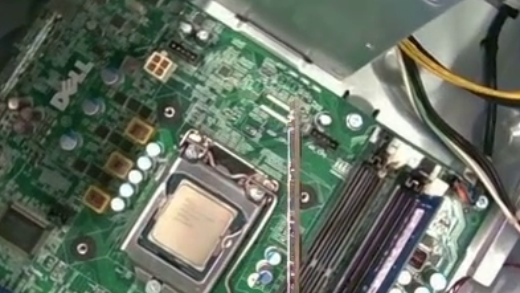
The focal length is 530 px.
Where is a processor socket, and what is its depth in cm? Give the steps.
Location: (207, 210)
Opposite edges: (162, 283), (238, 157)
Span in pixels = √((238 − 162)² + (283 − 157)²) = 147 px
Real span ≈ 6.7 cm
Distance = focal length × real span ÷ span in pixels = 530 × 6.7 ÷ 147 = 24.2 cm
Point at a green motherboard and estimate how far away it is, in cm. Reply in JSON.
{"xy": [130, 129], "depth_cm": 24.1}
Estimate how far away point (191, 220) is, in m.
0.24
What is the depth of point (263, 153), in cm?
25.1
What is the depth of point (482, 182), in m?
0.25
